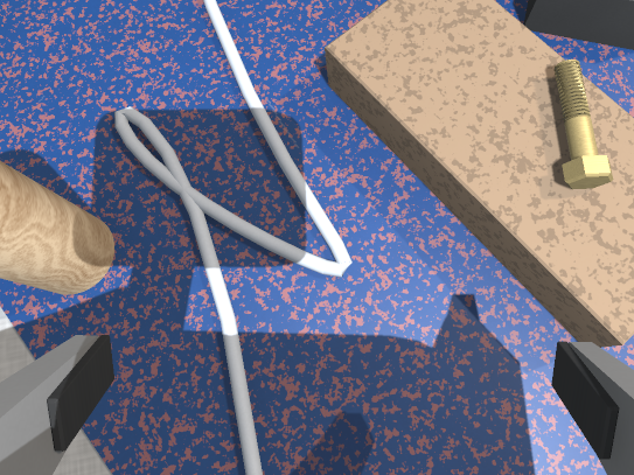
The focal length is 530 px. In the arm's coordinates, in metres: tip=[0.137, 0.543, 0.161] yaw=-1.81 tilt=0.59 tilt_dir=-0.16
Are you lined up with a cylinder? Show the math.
Cylinder: pixel (26, 229)
Going straight down, the gripper lands at: (342, 364)
Offset right in the image ≈ -0.085 m
Offset up in the image ≈ 0.034 m
Image right, in the arm's axes = (cos(yaw), sin(yaw)) = (cos(-1.81), sin(-1.81)) = (-0.237, -0.972)
Image up, in the arm's axes = (-sin(yaw), cos(yaw)) = (0.972, -0.237)
Move = offset right * image right + offset up * image up = -0.085 * (-0.237, -0.972) + 0.034 * (0.972, -0.237) = (0.053, 0.075) m
Target = tip + move = (0.137, 0.543) + (0.053, 0.075) = (0.190, 0.618) m
Length of the move = sqrt(0.053^2 + 0.075^2) = 0.092 m
Lined up (within 0.02 m)? 0.092 >= 0.02, so no
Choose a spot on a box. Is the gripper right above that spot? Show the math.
Box: pixel (511, 153)
Going straight down, the gripper lands at: (342, 364)
Offset right in the image ≈ 0.055 m
Offset up in the image ≈ 0.066 m
Image right, in the arm's axes = (cos(yaw), sin(yaw)) = (cos(-1.81), sin(-1.81)) = (-0.237, -0.972)
Image up, in the arm's axes = (-sin(yaw), cos(yaw)) = (0.972, -0.237)
Move = offset right * image right + offset up * image up = 0.055 * (-0.237, -0.972) + 0.066 * (0.972, -0.237) = (0.051, -0.069) m
Target = tip + move = (0.137, 0.543) + (0.051, -0.069) = (0.188, 0.474) m
Length of the move = sqrt(0.051^2 + (-0.069)^2) = 0.086 m
Lined up (within 0.02 m)? 0.086 >= 0.02, so no
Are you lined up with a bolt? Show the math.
Bolt: pixel (579, 131)
Going straight down, the gripper lands at: (342, 364)
Offset right in the image ≈ 0.074 m
Offset up in the image ≈ 0.068 m
Image right, in the arm's axes = (cos(yaw), sin(yaw)) = (cos(-1.81), sin(-1.81)) = (-0.237, -0.972)
Image up, in the arm's axes = (-sin(yaw), cos(yaw)) = (0.972, -0.237)
Move = offset right * image right + offset up * image up = 0.074 * (-0.237, -0.972) + 0.068 * (0.972, -0.237) = (0.049, -0.088) m
Target = tip + move = (0.137, 0.543) + (0.049, -0.088) = (0.186, 0.455) m
Length of the move = sqrt(0.049^2 + (-0.088)^2) = 0.101 m
Lined up (within 0.02 m)? 0.101 >= 0.02, so no
